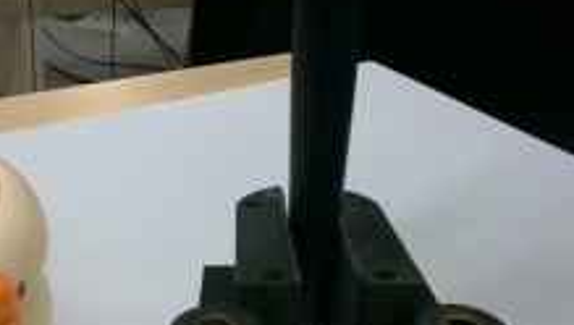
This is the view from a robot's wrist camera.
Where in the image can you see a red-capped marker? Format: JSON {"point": null}
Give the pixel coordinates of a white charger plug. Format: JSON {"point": null}
